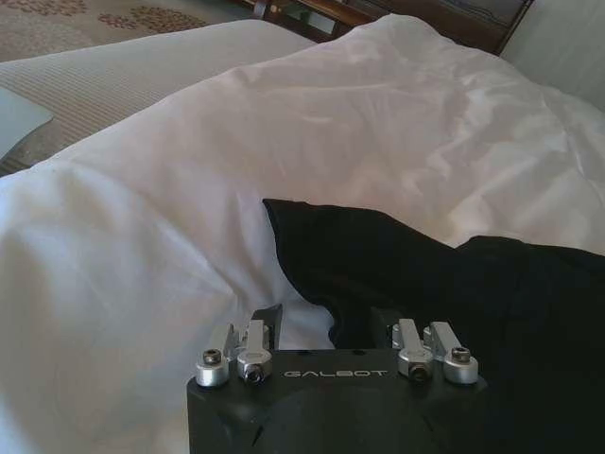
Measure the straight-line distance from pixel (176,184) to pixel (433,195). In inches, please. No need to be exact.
11 in

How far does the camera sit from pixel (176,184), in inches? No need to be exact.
8 in

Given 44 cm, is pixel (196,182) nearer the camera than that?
Yes

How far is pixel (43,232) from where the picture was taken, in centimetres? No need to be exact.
16 cm

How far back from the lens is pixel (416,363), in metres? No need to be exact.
0.12 m

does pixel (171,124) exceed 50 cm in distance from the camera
No

